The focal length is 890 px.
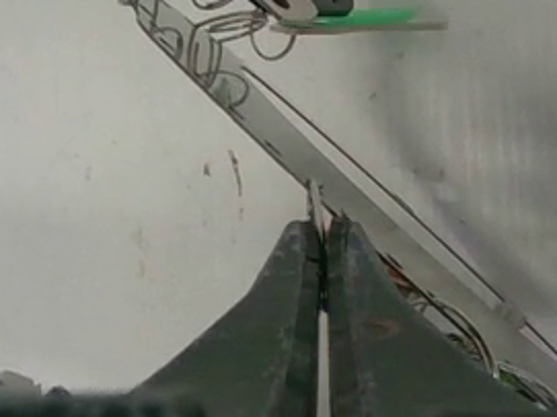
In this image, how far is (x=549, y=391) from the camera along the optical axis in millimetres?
252

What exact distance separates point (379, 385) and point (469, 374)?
0.033 ft

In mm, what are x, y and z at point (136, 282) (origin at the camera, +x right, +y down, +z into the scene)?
(-60, 31, 387)

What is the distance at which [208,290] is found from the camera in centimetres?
35.5

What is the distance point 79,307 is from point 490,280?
0.217 m

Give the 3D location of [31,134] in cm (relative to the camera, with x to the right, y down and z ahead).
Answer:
(-11.7, -3.6, 43.0)

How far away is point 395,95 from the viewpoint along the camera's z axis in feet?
0.925

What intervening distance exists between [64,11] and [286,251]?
30.6 cm

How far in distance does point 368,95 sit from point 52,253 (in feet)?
0.662

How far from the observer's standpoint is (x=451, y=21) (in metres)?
0.264

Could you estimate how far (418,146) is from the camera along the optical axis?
0.279 metres

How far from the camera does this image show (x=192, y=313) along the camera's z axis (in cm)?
36.3

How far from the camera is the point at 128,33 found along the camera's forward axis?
0.371 meters

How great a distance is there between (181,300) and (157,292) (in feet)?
0.051

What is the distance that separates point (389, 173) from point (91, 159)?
0.163 m

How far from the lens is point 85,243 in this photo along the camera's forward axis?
409mm

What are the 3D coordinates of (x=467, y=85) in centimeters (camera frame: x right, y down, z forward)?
(5.7, -3.7, 26.3)

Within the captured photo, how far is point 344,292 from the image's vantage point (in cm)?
11.0
